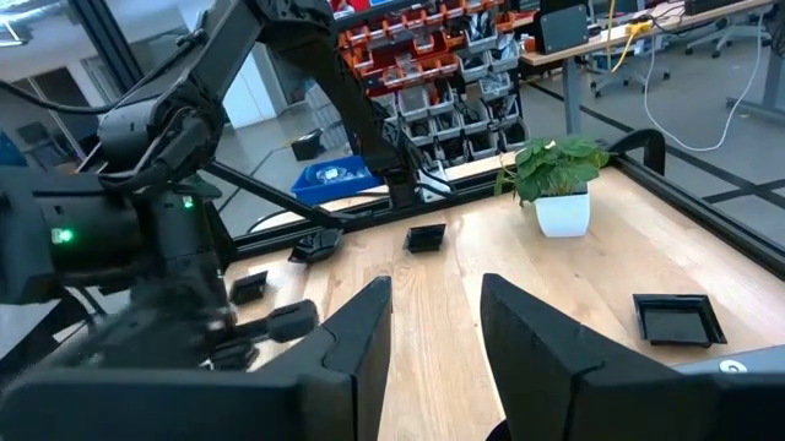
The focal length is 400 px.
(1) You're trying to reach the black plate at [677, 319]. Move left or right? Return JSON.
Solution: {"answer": "right"}
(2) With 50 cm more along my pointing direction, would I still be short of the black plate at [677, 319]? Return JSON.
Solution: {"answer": false}
